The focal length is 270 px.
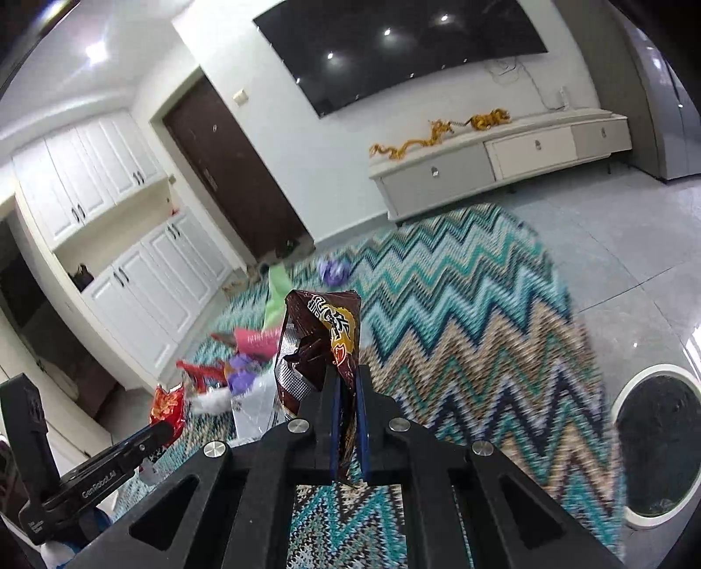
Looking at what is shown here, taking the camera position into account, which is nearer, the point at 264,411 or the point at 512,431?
the point at 512,431

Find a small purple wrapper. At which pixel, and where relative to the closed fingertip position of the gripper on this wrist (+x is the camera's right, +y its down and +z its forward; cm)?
(334, 269), offset (-1.8, -8.5, 23.8)

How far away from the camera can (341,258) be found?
0.446m

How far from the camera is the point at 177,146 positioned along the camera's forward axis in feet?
6.442

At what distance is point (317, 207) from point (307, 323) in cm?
174.0

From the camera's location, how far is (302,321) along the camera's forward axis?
0.423 ft

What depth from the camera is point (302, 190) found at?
1.655m

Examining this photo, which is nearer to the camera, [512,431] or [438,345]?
[512,431]

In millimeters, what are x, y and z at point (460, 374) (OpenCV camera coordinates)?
(86, 52, 185)

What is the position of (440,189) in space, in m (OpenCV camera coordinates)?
(0.492, -0.602, 1.247)

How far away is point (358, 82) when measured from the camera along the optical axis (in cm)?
111.0

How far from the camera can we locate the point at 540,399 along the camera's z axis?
0.441ft

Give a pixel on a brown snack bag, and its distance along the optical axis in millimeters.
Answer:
(317, 337), 123 millimeters

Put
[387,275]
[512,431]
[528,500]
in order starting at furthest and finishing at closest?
[387,275], [512,431], [528,500]

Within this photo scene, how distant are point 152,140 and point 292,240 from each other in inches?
72.54

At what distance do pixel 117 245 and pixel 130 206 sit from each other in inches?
16.50

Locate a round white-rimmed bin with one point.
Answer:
[655,442]

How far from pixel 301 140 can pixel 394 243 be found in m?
1.426

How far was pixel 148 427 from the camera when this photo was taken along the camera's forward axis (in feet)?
0.512

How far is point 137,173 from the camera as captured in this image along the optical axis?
1658mm
